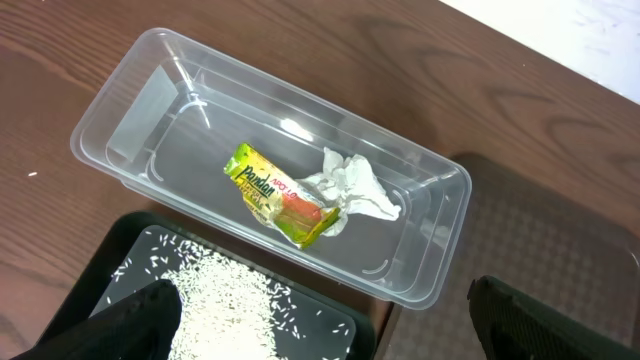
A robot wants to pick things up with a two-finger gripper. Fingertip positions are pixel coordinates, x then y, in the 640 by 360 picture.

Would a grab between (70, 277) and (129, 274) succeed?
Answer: Yes

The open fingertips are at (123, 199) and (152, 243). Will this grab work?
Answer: No

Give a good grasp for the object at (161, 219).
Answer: [[102, 234], [126, 270]]

